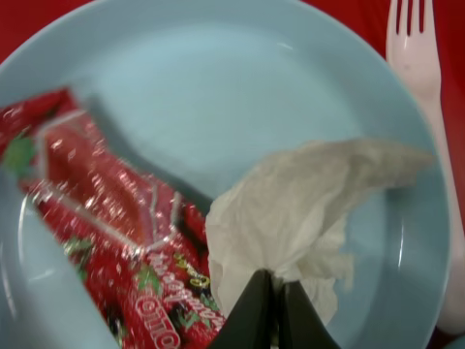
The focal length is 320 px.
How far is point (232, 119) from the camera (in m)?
0.136
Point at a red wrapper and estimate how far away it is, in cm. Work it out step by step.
Pixel: (125, 223)
Edges: (65, 251), (166, 184)
Size in pixels = sqrt((166 - 65)**2 + (251 - 184)**2) = 121 px
True size ~ 4.2 cm
Distance from the camera = focal length * true size / size in pixels = 320 * 4.2 / 121 = 11.1 cm
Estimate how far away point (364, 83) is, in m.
0.133
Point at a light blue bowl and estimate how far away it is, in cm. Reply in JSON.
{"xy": [222, 80], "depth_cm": 13.6}
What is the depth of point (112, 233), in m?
0.111
